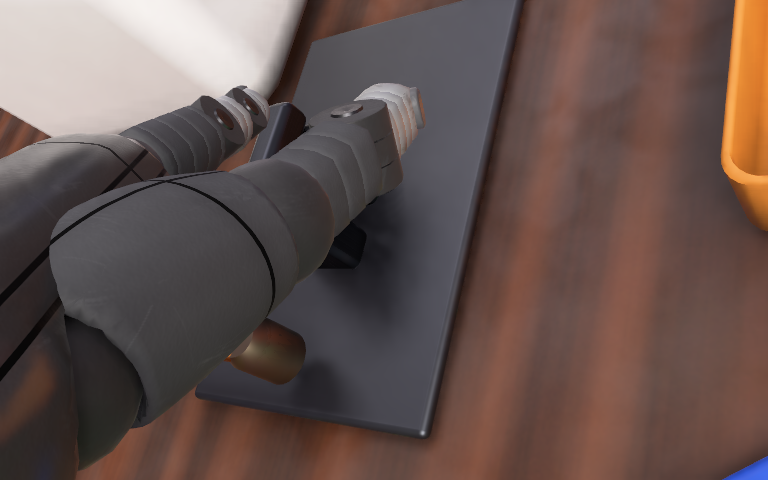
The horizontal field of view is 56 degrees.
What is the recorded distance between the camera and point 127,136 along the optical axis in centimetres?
11.8

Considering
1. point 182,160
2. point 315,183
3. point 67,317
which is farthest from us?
point 182,160

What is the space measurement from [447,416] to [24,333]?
202 millimetres

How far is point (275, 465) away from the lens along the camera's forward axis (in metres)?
0.288

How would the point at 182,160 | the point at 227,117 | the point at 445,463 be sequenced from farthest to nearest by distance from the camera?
the point at 445,463 > the point at 227,117 > the point at 182,160

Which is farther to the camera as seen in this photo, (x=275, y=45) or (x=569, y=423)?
(x=275, y=45)

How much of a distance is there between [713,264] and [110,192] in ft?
0.621

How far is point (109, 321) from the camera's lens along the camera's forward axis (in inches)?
2.90

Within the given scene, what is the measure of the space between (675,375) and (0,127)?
626 millimetres

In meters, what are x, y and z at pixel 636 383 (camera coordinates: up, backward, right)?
(-0.044, -0.218, 0.077)

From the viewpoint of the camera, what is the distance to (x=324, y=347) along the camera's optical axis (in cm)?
29.2

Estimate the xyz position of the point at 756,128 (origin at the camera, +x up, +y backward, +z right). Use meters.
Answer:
(0.034, -0.219, 0.114)

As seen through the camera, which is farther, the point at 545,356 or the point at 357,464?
the point at 357,464

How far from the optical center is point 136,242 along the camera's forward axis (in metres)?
0.079

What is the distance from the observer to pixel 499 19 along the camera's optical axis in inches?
12.32

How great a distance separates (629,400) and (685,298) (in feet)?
0.117

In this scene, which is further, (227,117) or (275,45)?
(275,45)

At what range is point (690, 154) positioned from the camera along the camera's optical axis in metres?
0.240

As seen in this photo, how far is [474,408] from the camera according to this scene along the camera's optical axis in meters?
0.247

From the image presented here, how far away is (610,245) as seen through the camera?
0.243 meters

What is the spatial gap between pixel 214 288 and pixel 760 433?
0.559 ft

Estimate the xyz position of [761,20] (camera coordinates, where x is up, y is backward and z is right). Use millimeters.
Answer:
(70, -230, 121)

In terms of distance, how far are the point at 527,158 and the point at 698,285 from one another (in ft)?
0.280
